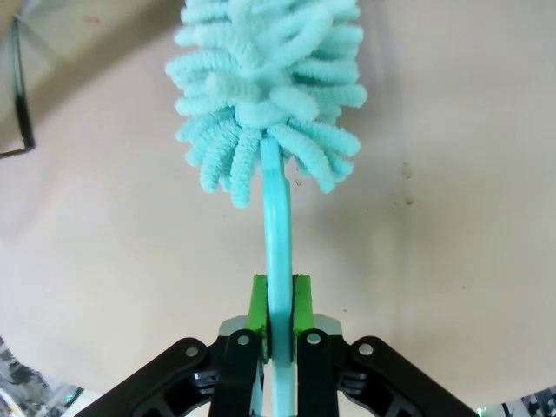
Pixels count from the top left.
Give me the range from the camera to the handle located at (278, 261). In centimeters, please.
11.2
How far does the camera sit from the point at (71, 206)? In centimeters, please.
30.3
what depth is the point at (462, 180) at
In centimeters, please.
19.7
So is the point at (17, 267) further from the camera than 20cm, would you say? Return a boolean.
true
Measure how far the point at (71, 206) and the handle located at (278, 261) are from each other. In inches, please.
11.9
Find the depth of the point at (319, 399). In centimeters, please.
7.4
